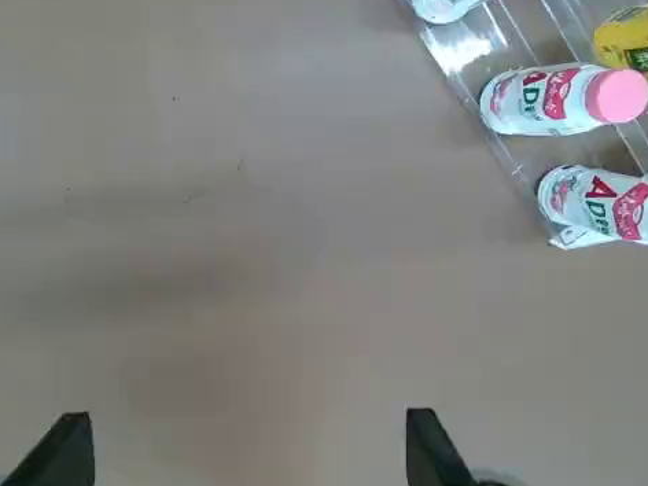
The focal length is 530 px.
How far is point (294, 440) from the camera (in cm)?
65.3
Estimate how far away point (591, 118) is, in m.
0.407
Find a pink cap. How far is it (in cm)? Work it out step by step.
Location: (618, 94)
Opposite edges: (618, 70), (618, 122)
Size in pixels = 122 - 70 = 52 px
Actual size ≈ 3.7 cm
Depth = focal length · actual size / size in pixels = 530 · 3.7 / 52 = 37.7 cm
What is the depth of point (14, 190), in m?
0.583
